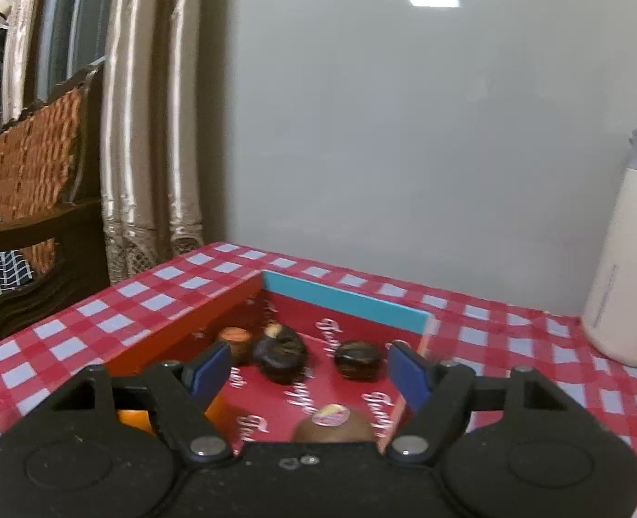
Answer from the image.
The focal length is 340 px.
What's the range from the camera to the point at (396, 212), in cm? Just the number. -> 49.3
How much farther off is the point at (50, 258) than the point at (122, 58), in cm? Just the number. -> 15.1
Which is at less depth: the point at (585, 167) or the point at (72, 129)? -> point at (585, 167)
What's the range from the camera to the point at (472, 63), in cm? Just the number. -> 37.5
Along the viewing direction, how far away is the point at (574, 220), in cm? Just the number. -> 36.9
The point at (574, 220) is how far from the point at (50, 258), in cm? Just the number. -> 99.3
